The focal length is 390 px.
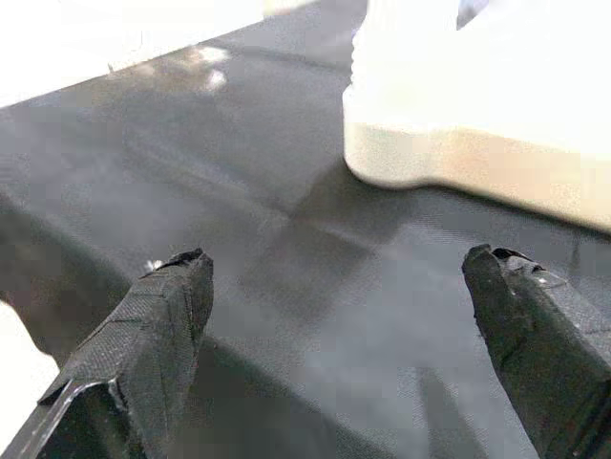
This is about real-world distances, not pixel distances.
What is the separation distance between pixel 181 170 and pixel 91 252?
8.1 centimetres

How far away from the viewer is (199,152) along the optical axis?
0.901 feet

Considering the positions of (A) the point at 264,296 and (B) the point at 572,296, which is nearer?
(B) the point at 572,296

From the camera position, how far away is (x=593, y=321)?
6.6cm

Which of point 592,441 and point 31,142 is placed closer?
point 592,441

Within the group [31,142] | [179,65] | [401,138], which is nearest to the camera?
[401,138]

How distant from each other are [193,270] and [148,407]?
0.105ft

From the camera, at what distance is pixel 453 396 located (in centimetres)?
13.2

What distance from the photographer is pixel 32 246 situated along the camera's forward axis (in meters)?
0.23

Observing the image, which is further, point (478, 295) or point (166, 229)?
point (166, 229)

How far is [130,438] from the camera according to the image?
0.203 feet

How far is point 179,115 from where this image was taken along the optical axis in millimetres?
327

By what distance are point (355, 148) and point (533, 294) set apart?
15.2 centimetres

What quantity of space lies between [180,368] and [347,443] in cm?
7.1

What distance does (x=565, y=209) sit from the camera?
0.605 ft

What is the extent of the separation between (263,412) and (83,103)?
1.095 ft

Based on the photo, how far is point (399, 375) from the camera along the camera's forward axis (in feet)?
0.46

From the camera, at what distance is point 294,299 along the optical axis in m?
0.17

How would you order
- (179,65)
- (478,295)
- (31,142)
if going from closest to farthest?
(478,295) → (31,142) → (179,65)

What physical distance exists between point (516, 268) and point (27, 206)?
0.850ft

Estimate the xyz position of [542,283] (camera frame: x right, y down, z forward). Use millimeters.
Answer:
(47, 11, 76)

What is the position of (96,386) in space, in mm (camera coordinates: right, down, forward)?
(-31, 24, 57)

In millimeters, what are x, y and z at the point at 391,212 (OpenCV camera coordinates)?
(48, -7, 212)
